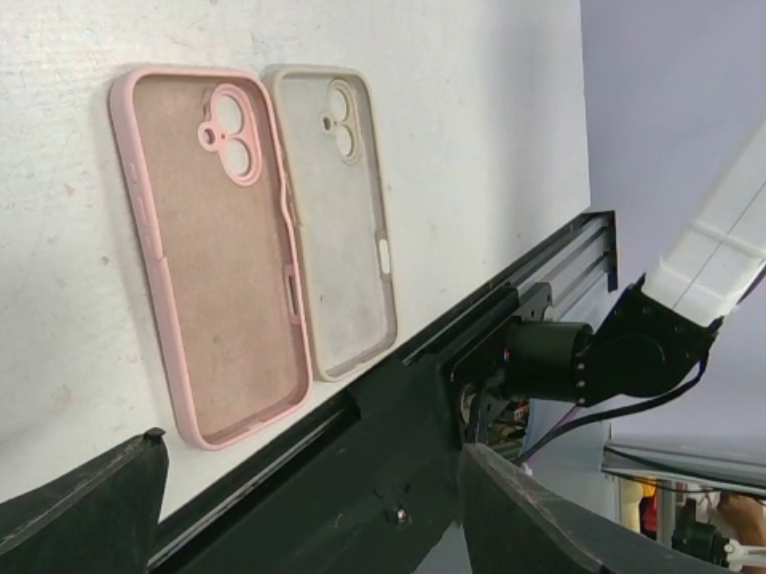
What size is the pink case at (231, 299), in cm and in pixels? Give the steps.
True span ≈ 15.5 cm
Edges: (181, 67), (260, 430)
Span in pixels = √((260 - 181)² + (430 - 67)²) = 371 px
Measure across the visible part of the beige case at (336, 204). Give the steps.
True span ≈ 15.6 cm
Edges: (313, 68), (364, 365)
Span in pixels = √((364 - 313)² + (365 - 68)²) = 301 px
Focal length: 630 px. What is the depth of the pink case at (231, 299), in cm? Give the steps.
Depth = focal length × true span / span in pixels = 630 × 15.5 / 371 = 26.3 cm
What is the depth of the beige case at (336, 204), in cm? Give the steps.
Depth = focal length × true span / span in pixels = 630 × 15.6 / 301 = 32.7 cm
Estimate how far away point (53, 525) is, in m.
0.093
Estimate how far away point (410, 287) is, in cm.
39.6
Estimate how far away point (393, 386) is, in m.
0.391
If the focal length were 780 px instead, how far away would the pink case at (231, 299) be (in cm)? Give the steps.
Depth = focal length × true span / span in pixels = 780 × 15.5 / 371 = 32.6 cm
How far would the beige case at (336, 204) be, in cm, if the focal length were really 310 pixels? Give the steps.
Depth = focal length × true span / span in pixels = 310 × 15.6 / 301 = 16.1 cm
